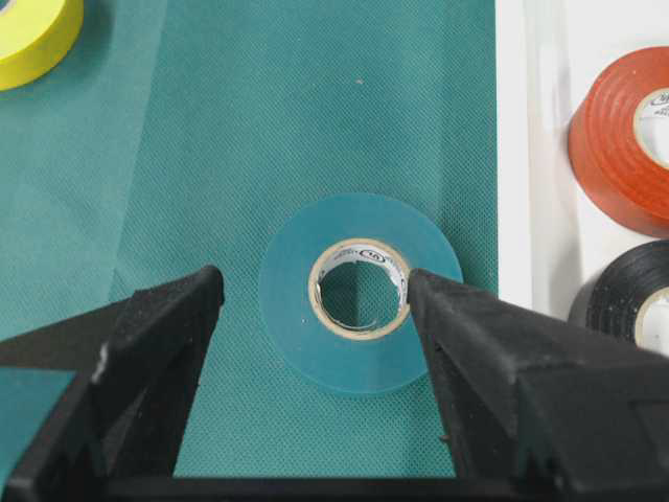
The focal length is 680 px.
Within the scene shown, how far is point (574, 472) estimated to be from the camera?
79 mm

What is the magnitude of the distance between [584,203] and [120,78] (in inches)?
7.69

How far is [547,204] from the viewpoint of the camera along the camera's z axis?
26.5 cm

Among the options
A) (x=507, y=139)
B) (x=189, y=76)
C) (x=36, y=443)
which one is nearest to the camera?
(x=36, y=443)

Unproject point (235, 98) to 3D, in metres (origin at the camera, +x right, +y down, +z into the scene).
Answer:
(-0.039, -0.067, 0.281)

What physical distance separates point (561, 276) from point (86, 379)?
0.682 feet

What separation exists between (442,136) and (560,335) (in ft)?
0.607

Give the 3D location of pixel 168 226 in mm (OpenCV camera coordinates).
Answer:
(-62, -13, 263)

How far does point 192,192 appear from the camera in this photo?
10.55 inches

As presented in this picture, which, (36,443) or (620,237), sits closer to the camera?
(36,443)

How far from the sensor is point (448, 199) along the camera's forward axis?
26.8cm

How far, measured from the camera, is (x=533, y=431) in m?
0.089

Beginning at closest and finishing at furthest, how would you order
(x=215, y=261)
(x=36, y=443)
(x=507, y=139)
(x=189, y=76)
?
(x=36, y=443)
(x=507, y=139)
(x=215, y=261)
(x=189, y=76)

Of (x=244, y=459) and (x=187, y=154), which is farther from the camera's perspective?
(x=187, y=154)

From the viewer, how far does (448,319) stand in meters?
0.125

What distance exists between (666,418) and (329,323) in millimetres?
160

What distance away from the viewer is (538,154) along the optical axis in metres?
0.273

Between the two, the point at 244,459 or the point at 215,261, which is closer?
the point at 244,459

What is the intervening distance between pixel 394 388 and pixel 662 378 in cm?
14.6

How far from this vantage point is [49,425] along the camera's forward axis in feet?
0.254

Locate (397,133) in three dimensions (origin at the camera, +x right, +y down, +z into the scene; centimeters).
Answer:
(2.8, -5.2, 27.8)

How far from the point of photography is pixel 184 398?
0.420 ft

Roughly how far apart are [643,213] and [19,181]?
0.781 ft
